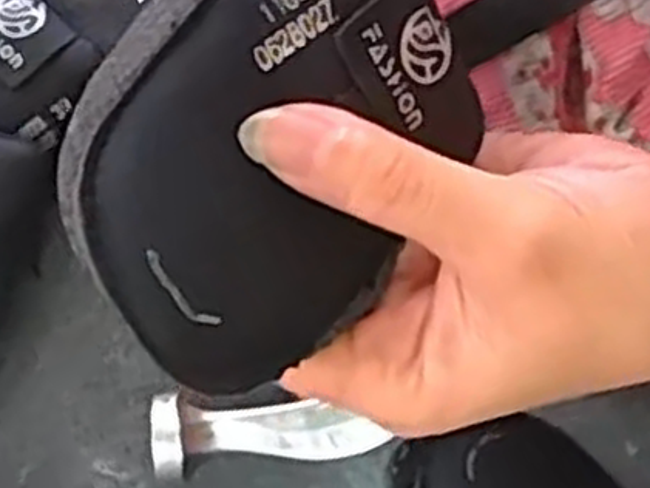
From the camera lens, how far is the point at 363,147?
0.213 metres

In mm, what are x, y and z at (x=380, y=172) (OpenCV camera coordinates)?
(11, -14, 212)

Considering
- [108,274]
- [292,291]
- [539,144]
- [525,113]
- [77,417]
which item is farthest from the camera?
[525,113]

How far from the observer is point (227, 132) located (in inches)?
8.22

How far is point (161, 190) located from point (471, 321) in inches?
2.85

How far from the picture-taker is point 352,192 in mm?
213

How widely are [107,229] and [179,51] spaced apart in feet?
0.123

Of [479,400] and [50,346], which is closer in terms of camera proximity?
[479,400]

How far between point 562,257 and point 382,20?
60 millimetres

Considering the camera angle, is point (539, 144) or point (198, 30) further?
point (539, 144)

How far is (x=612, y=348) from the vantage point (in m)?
0.232

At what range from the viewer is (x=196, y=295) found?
20.3 centimetres

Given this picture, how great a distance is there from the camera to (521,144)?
0.263 metres

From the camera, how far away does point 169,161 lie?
0.203 meters

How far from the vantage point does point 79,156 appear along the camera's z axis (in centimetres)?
19.5

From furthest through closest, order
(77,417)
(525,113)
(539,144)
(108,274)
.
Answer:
(525,113), (77,417), (539,144), (108,274)

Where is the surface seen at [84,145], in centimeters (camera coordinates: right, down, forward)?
(-4.4, -1.8, 19.5)

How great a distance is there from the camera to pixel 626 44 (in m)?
0.381

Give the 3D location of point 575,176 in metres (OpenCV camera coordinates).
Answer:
(0.051, -0.014, 0.229)

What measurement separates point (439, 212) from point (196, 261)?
0.157 ft

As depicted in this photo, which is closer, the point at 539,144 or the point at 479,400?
the point at 479,400

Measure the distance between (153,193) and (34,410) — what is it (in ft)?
0.556

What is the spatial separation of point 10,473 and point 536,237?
0.662 ft
